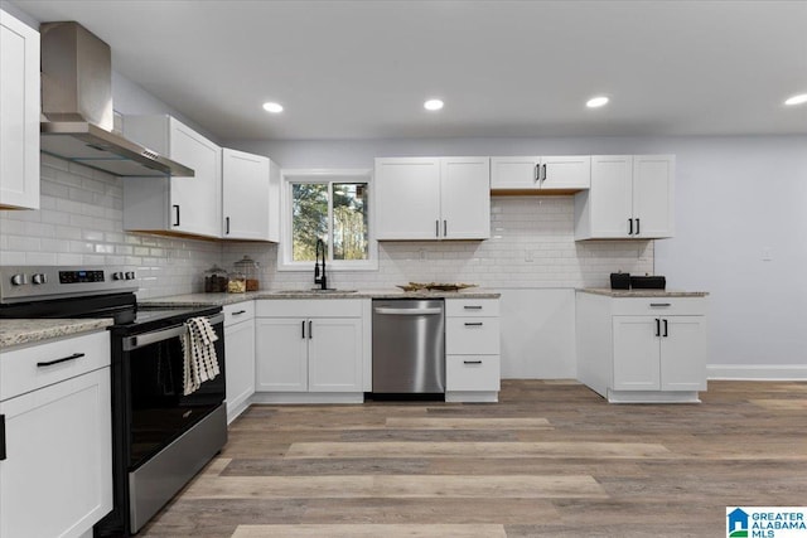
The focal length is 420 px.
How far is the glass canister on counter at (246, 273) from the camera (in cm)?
413.3
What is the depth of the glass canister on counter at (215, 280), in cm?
371.1
